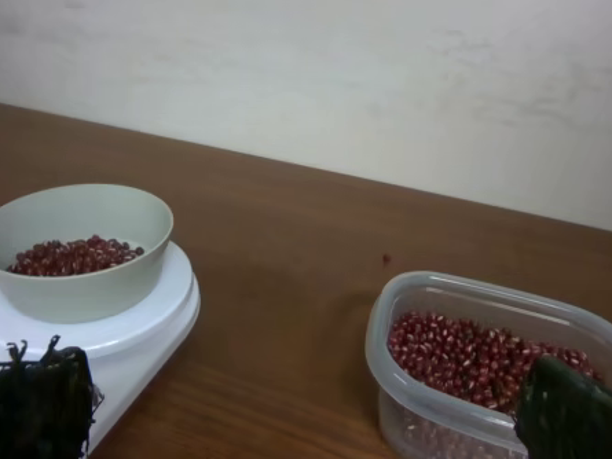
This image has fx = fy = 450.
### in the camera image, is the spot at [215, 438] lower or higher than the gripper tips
lower

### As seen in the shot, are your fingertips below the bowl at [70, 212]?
yes

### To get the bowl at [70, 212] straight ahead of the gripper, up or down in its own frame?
down

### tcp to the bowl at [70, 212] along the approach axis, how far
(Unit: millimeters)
approximately 236 mm

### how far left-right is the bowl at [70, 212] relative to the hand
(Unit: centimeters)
18.7 cm to the left

